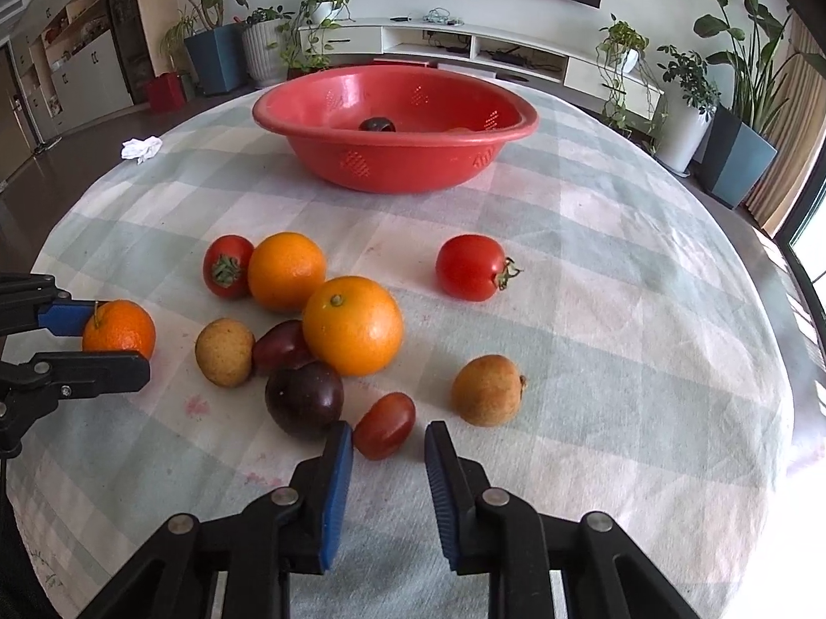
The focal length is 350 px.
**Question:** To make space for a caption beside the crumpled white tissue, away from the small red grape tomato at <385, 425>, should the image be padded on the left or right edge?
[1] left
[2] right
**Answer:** [1] left

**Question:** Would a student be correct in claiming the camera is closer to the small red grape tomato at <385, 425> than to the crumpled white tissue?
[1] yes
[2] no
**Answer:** [1] yes

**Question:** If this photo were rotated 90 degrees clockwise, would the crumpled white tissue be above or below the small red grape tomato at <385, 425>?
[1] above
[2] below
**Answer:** [1] above

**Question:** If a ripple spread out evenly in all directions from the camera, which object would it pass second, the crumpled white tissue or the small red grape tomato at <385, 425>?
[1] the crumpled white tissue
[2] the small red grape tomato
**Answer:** [1] the crumpled white tissue

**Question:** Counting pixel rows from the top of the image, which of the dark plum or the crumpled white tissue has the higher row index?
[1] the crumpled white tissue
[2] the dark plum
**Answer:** [2] the dark plum

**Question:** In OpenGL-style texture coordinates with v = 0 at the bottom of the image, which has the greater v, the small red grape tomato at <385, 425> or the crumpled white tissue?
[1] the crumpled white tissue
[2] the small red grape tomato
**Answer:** [1] the crumpled white tissue

